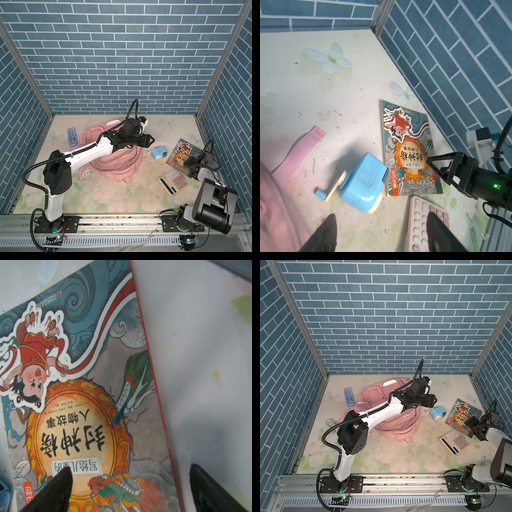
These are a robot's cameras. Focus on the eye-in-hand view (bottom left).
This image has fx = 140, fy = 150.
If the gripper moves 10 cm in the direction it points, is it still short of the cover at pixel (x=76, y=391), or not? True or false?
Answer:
False.
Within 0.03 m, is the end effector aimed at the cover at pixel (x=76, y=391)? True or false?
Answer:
False.
